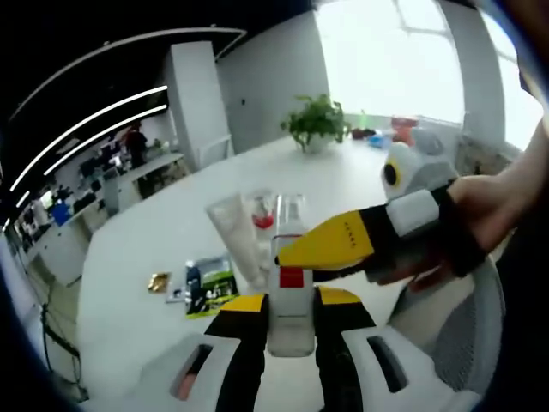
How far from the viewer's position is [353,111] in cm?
199.8

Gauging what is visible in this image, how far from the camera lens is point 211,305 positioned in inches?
11.50

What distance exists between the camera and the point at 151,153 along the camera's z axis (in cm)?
298.5

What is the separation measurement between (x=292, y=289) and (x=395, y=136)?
133.4 cm

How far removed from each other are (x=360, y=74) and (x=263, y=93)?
1.689 metres

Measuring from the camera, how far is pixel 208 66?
2.195 meters

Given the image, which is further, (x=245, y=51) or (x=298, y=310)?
(x=245, y=51)

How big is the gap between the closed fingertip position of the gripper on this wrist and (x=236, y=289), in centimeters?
23.9

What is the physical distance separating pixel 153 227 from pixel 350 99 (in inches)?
95.71

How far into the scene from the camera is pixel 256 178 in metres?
0.809

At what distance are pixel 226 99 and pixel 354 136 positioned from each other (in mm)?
3170

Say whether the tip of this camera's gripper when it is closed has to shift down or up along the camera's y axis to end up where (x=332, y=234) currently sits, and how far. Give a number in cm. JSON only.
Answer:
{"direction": "up", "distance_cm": 3.4}

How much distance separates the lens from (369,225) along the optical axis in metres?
0.094

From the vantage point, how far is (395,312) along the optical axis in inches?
8.60

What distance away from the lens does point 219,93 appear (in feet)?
8.353

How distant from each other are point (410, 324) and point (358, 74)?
2462 millimetres

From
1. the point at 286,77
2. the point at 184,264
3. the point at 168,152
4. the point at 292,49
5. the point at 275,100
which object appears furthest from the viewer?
the point at 168,152

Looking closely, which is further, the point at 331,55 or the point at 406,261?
the point at 331,55

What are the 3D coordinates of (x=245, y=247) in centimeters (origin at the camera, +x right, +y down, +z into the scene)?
(-5.1, 6.5, 27.5)

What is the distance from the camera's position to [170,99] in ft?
7.566

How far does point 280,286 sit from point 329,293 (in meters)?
0.030

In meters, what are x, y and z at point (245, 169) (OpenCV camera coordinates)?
(-0.176, -0.191, 0.953)

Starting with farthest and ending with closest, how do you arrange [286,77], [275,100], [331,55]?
1. [275,100]
2. [286,77]
3. [331,55]

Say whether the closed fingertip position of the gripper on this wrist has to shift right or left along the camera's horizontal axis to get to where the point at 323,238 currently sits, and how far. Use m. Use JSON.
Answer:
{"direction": "right", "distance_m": 0.028}

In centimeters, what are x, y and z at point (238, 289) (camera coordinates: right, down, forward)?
(-7.7, 16.2, 31.9)

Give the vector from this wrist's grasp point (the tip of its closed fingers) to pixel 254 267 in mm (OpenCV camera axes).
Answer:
(-39, 55, 174)

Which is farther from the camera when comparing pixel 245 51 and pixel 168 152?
pixel 168 152
